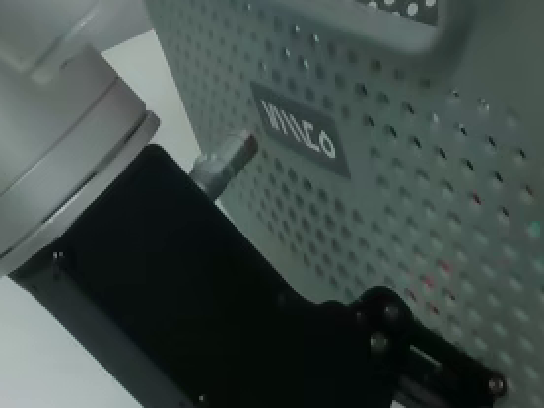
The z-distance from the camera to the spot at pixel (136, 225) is 25 centimeters.
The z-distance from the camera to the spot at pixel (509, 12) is 25 centimeters.
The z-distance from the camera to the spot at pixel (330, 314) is 27 centimeters.
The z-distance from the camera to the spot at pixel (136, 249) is 25 centimeters.
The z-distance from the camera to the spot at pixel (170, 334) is 25 centimeters.
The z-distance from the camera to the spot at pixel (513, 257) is 30 centimeters.
